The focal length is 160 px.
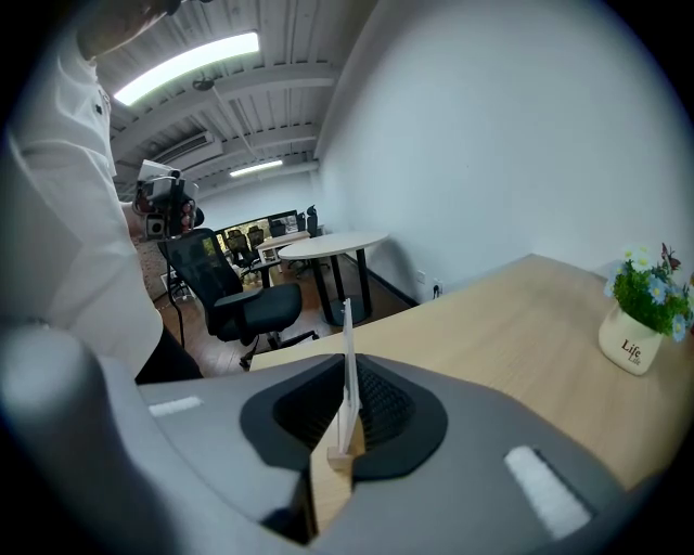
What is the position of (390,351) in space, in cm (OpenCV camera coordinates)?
(6.8, 12.1, 24.2)

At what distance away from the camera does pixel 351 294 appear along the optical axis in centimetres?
211.3

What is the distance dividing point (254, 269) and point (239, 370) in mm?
895

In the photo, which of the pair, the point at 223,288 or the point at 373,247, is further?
the point at 373,247

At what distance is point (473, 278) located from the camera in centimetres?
82.4

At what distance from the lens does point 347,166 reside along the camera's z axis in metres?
2.174

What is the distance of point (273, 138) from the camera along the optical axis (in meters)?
2.805

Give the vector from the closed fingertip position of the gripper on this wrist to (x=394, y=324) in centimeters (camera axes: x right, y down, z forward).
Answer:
(9.5, 4.1, 19.4)

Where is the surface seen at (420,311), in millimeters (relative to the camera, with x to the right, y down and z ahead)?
(150, 75, 320)

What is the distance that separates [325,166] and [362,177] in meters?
2.201

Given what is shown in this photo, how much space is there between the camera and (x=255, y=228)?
4.852 metres

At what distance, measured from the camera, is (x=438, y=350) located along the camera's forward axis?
22.3 centimetres

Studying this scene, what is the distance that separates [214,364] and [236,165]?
547.6 cm

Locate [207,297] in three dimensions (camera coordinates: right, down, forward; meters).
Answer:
(-0.771, 0.119, 0.733)

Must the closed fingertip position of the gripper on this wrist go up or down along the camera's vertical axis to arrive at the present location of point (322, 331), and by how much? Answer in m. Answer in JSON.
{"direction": "down", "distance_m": 0.489}

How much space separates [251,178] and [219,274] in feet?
16.001

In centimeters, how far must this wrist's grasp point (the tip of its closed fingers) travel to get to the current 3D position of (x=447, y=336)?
22.8

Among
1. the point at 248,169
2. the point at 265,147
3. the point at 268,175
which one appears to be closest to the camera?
the point at 265,147

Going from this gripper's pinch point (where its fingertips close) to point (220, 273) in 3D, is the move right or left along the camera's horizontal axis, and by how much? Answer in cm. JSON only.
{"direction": "left", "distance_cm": 85.3}

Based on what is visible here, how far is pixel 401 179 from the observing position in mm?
1196

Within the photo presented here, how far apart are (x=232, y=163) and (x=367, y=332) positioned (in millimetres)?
5887

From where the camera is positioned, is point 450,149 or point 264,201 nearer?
point 450,149

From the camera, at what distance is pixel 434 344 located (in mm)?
236

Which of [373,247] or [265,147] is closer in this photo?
[373,247]

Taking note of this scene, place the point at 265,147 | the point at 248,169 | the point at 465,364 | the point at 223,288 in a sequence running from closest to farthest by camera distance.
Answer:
the point at 465,364 → the point at 223,288 → the point at 265,147 → the point at 248,169

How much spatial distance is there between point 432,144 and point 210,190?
19.854ft

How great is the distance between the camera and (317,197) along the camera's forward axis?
4955mm
